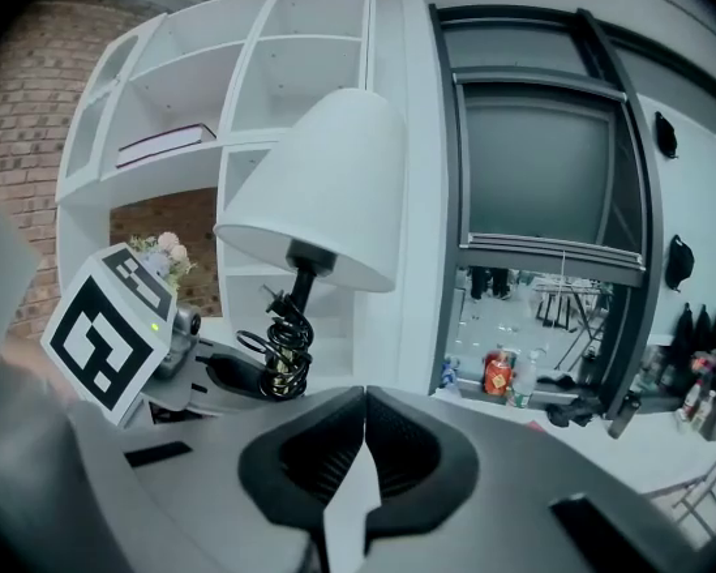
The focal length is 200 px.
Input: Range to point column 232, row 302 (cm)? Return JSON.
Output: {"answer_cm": 37.1}
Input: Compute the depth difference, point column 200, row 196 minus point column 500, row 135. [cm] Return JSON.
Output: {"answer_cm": 24.9}
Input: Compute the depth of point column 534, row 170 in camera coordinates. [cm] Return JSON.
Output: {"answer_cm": 56.7}
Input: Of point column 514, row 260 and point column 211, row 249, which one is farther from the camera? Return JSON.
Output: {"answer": "point column 211, row 249"}
